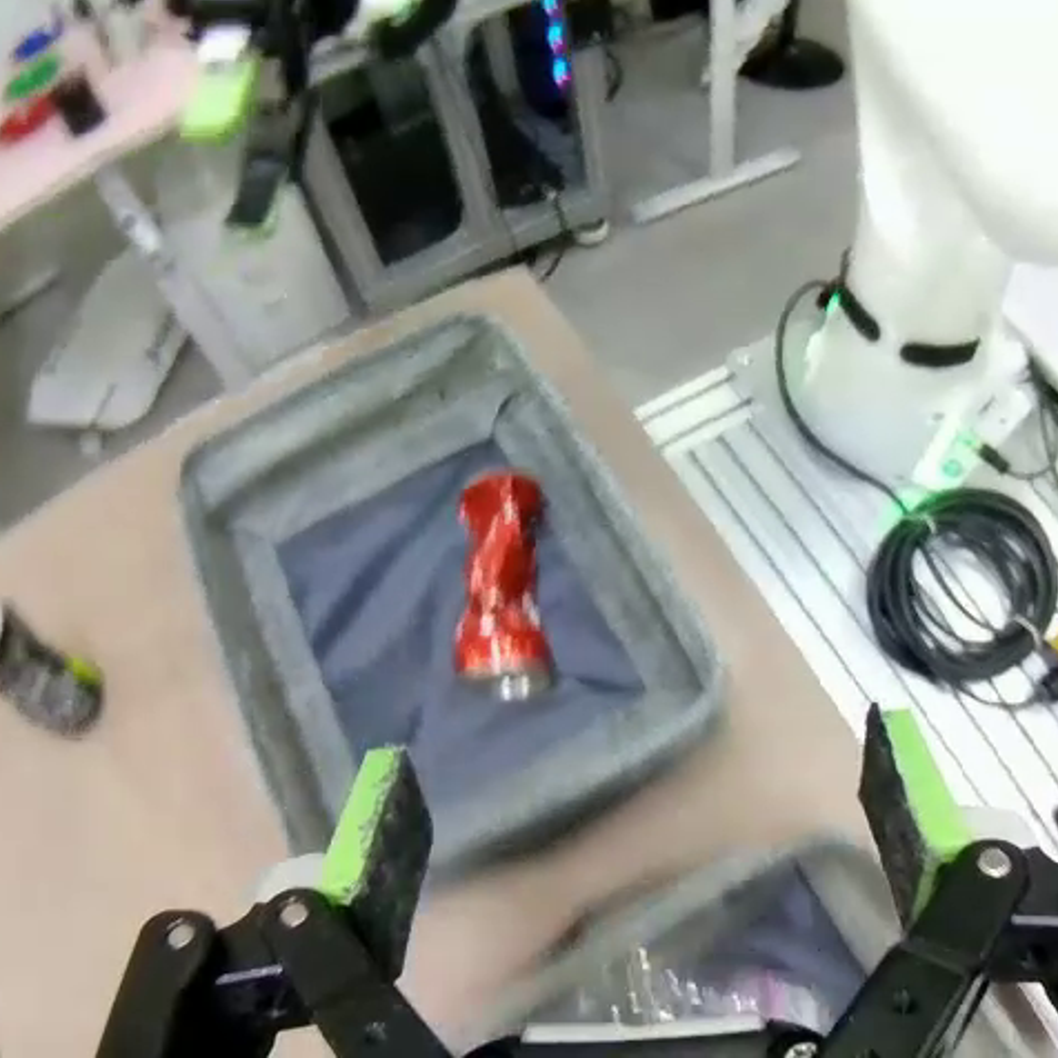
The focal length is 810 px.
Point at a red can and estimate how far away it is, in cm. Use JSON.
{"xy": [501, 579], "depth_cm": 41.8}
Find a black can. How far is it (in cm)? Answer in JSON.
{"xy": [18, 665], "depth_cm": 37.0}
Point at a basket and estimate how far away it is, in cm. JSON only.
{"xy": [232, 467], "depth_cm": 45.8}
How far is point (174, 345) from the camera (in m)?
1.774
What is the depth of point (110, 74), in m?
1.156
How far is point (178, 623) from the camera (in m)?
0.475
